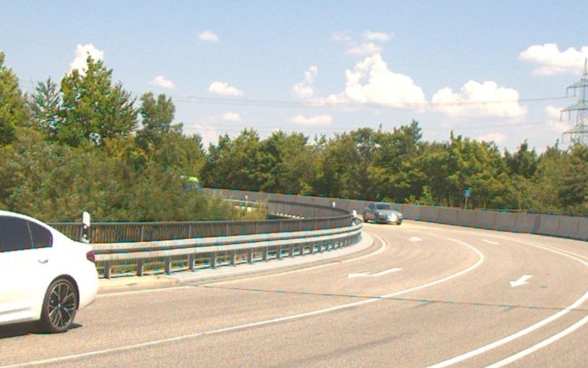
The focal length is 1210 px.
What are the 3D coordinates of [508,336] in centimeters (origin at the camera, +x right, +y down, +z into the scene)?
(291, 198, 1655)

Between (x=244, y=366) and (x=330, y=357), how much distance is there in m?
1.35

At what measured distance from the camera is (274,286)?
2502cm

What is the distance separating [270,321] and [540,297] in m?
8.59

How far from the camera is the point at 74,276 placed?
15351mm

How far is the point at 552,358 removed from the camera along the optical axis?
14204 mm

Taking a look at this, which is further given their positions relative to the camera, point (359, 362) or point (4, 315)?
point (4, 315)

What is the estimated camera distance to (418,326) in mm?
17651

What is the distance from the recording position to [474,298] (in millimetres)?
23355

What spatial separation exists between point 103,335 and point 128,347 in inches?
52.0

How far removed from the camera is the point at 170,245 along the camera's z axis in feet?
83.3

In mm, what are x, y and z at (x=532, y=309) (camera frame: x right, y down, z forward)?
(4198, 2107, 21486)

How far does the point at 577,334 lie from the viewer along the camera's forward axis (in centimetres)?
1715

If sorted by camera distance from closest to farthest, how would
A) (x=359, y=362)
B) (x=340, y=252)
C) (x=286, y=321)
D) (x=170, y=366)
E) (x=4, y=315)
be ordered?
(x=170, y=366), (x=359, y=362), (x=4, y=315), (x=286, y=321), (x=340, y=252)

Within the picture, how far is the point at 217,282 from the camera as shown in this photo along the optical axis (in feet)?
83.2

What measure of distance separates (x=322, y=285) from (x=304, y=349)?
11.5 meters

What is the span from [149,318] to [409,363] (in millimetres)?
5412

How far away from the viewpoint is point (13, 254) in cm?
1404

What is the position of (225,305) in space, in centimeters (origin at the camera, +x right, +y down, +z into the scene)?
(-114, 192, 2001)

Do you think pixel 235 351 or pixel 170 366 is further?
pixel 235 351

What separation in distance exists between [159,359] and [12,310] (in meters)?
2.22

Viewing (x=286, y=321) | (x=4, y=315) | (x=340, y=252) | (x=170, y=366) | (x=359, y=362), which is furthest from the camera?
(x=340, y=252)
